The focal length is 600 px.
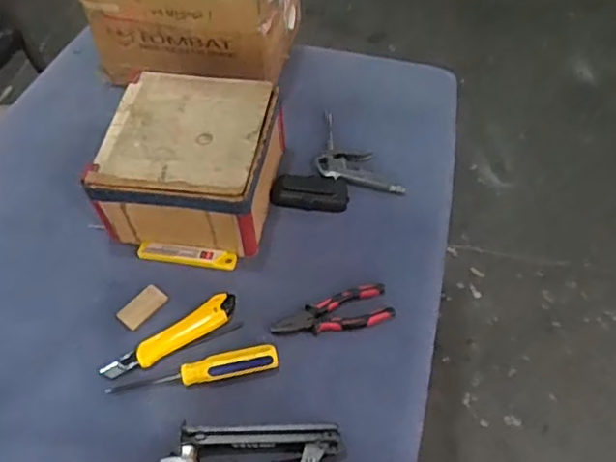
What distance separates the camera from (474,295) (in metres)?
1.67

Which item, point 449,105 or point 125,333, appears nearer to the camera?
point 125,333

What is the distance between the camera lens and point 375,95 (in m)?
1.03

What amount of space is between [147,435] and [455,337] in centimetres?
111.8

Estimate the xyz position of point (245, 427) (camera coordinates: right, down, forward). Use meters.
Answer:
(-0.070, 0.220, 0.672)

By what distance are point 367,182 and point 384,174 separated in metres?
0.04

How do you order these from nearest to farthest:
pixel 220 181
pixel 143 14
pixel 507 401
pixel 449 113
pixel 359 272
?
1. pixel 220 181
2. pixel 359 272
3. pixel 143 14
4. pixel 449 113
5. pixel 507 401

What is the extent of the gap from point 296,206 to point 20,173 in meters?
0.46

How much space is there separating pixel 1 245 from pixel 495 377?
1.17 metres

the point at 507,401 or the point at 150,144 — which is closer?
the point at 150,144

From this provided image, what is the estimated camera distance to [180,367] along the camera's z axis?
713 mm

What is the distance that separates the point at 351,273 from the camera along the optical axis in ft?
2.71

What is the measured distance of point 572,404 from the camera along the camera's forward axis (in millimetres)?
1413

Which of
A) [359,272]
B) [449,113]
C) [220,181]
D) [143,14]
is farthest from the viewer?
[449,113]

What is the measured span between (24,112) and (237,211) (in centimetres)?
57.4

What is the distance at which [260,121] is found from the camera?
32.42 inches

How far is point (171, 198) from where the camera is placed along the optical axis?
740 mm

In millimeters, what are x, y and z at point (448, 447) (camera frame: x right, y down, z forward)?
(310, 479, 1325)

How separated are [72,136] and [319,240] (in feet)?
1.59

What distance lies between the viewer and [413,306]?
78.5 centimetres

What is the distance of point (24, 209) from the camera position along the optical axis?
0.92m

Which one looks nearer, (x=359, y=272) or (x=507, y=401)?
(x=359, y=272)

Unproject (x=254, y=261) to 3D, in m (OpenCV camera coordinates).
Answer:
(-0.073, 0.042, 0.825)
